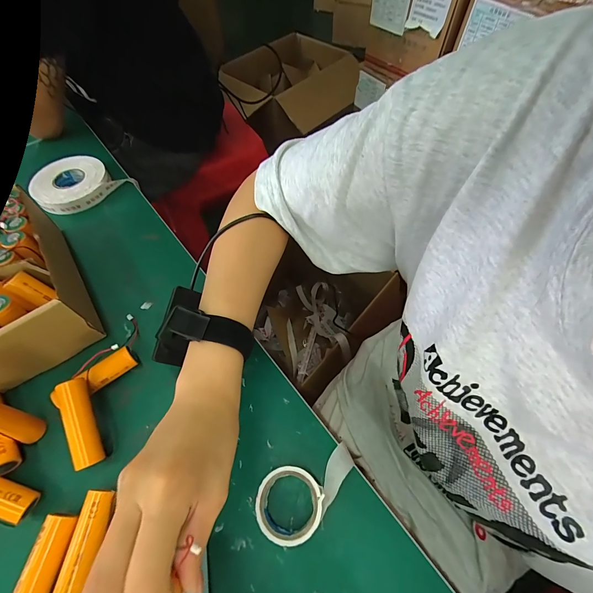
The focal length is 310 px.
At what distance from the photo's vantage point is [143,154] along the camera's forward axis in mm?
657

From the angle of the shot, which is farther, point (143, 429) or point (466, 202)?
point (143, 429)

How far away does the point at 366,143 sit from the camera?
0.207m

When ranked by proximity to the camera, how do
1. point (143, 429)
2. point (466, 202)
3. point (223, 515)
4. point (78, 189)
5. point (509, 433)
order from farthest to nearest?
point (78, 189) > point (143, 429) > point (223, 515) > point (509, 433) > point (466, 202)

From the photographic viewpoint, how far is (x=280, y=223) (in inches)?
11.16

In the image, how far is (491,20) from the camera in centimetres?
49.2

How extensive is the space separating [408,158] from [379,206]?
0.046 m

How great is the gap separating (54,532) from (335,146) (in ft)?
1.142

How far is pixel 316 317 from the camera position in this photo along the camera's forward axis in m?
0.918

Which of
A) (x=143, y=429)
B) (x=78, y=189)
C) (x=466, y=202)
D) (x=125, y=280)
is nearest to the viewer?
(x=466, y=202)

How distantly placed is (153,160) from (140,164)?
0.106 feet

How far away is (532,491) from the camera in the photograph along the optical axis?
0.200 metres

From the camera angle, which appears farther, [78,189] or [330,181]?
[78,189]

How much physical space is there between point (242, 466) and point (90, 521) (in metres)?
0.113

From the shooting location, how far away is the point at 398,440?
1.358 ft

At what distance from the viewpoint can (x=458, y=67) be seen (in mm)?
158

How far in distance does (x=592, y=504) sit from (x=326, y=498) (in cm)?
16.3

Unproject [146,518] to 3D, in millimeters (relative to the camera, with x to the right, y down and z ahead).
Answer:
(-71, 105, 146)

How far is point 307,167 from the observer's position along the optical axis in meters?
0.248

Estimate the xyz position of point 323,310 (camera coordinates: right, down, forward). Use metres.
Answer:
(0.081, 0.040, 0.913)

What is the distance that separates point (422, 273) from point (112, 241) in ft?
1.226

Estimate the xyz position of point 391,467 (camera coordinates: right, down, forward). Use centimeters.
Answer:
(12.6, 22.8, 41.2)

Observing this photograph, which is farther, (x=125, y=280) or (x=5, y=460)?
(x=125, y=280)
